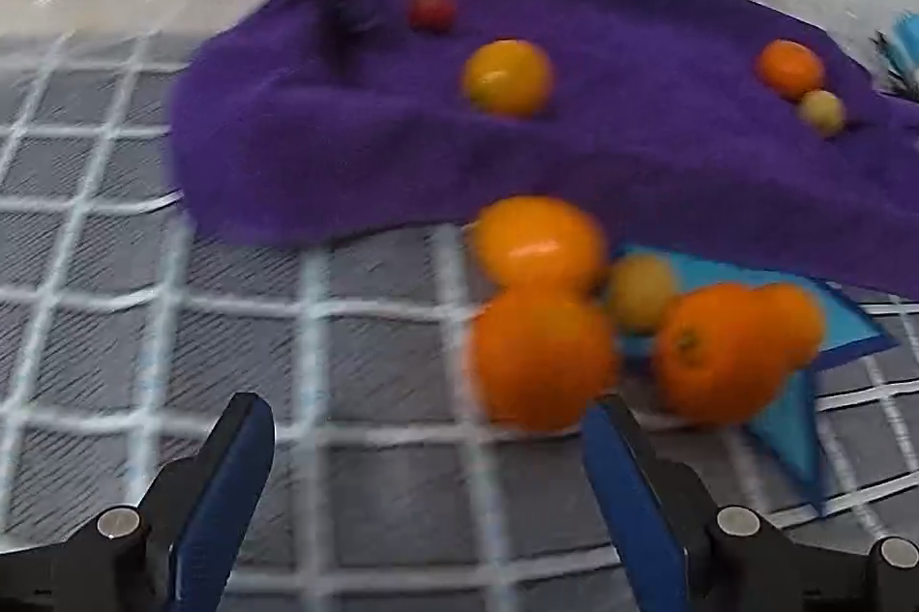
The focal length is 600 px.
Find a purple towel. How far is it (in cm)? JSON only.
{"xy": [318, 123], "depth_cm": 16.4}
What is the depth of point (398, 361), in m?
0.160
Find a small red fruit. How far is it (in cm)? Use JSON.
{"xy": [430, 10], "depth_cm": 26.3}
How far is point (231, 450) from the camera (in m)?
0.090
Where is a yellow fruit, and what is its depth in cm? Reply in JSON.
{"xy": [640, 289], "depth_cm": 17.0}
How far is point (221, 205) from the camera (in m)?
0.167
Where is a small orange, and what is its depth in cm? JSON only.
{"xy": [544, 350], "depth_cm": 13.9}
